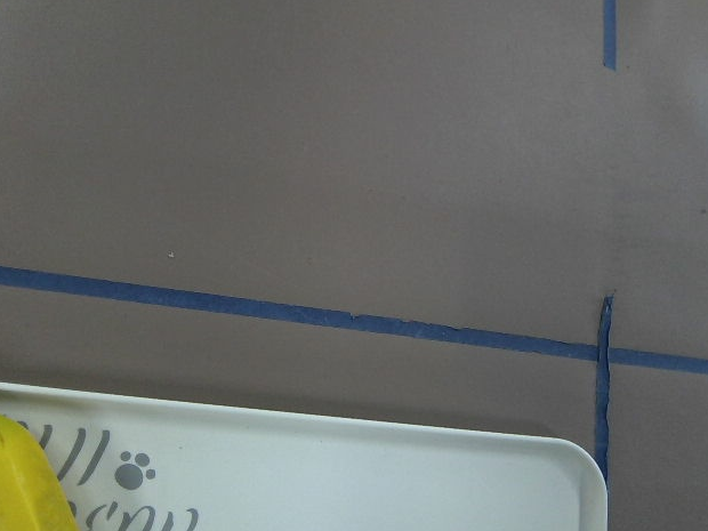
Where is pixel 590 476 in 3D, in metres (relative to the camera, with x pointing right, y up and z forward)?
(0.143, -0.128, 0.318)

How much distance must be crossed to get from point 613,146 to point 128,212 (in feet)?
1.06

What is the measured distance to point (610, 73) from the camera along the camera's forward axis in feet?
1.25

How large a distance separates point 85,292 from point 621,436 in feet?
1.09

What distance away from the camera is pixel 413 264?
0.33 meters

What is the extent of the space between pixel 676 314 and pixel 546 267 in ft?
0.33

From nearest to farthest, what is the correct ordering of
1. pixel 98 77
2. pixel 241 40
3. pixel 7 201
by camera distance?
1. pixel 7 201
2. pixel 98 77
3. pixel 241 40

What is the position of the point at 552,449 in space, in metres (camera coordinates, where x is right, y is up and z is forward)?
(0.119, -0.111, 0.317)

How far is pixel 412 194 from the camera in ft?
1.10

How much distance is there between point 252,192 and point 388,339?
12.0 centimetres

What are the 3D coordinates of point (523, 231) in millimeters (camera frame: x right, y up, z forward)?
(111, 22, 346)

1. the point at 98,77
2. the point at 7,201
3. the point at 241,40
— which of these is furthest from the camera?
the point at 241,40

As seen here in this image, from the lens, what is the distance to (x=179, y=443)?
28.5 centimetres

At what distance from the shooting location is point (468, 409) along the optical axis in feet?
1.04

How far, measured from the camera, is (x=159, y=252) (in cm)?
30.2

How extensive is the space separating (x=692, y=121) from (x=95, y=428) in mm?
443

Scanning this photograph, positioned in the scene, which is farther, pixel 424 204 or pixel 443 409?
pixel 424 204

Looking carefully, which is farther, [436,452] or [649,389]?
[649,389]

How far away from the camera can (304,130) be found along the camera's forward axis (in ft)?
1.09

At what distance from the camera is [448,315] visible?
1.072ft

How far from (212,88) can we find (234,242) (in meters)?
0.10

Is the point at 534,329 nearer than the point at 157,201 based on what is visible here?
No

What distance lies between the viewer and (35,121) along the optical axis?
303 millimetres
